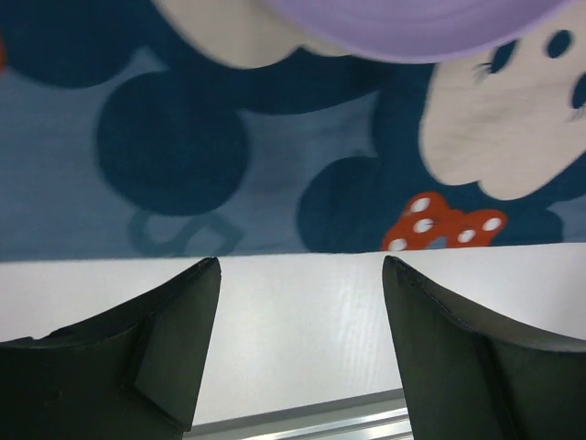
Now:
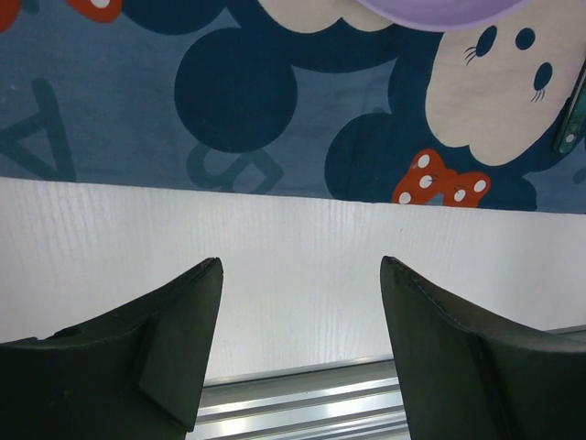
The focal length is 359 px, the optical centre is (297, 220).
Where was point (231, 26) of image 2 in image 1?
[154, 69]
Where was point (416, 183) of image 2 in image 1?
[411, 229]
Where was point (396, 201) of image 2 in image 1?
[387, 248]
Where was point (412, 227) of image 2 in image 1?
hidden
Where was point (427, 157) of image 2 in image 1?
[424, 200]
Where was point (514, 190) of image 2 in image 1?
[536, 225]
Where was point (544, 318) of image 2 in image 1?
hidden
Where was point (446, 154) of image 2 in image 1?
[449, 194]
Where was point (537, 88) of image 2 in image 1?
[573, 106]
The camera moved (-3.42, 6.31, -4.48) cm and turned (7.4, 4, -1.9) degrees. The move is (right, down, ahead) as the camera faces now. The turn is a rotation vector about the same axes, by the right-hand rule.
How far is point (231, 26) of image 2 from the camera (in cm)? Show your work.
Same point in image 1: (154, 69)
Lens distortion: small
Without the rotation = (154, 69) rotated by (-7.4, -4, 1.9) degrees = (136, 113)
Shift in x = 136 - 231 = -95 px
Pixels from centre = 136 - 297 = -161 px
Depth = (focal length * move right - pixels from centre * move ahead) / shift = (359 * (-3.42) - (-161) * (-4.48)) / (-95) = (-1227.78 - 721.28) / (-95) = -1949.06 / (-95) = 20.5 cm
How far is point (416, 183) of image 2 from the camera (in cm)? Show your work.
Same point in image 1: (411, 229)
Lens distortion: small
Without the rotation = (411, 229) rotated by (-7.4, -4, 1.9) degrees = (384, 279)
Shift in y = 279 - 183 = 96 px
Pixels from centre = 279 - 220 = 59 px
Depth = (focal length * move down - pixels from centre * move ahead) / shift = (359 * 6.31 - 59 * (-4.48)) / 96 = (2265.29 - (-264.32)) / 96 = 2529.61 / 96 = 26.4 cm
